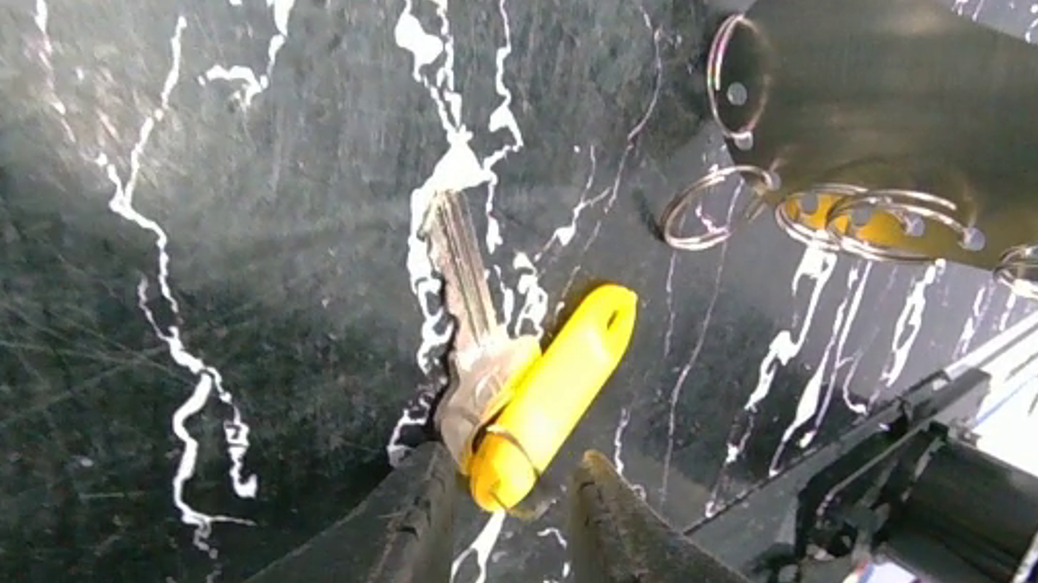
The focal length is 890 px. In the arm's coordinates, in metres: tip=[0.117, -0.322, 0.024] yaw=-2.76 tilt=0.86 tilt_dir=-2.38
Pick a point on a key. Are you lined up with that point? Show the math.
Key: pixel (489, 354)
Where the gripper would land if lowered straight down: (490, 457)
Error right in the image ≈ 0.006 m
Error up in the image ≈ 0.016 m
Image right, in the arm's axes = (cos(yaw), sin(yaw)) = (cos(-2.76), sin(-2.76)) = (-0.928, -0.372)
Image up, in the arm's axes = (-sin(yaw), cos(yaw)) = (0.372, -0.928)
Move = error right × image right + error up × image up = 0.006 × (-0.928, -0.372) + 0.016 × (0.372, -0.928) = (0.000, -0.017) m
Target = tip + move = (0.117, -0.322) + (0.000, -0.017) = (0.117, -0.339) m
Distance to move = √(0.000² + (-0.017)²) = 0.017 m
Lined up (within 0.02 m)? 0.017 < 0.02, so yes
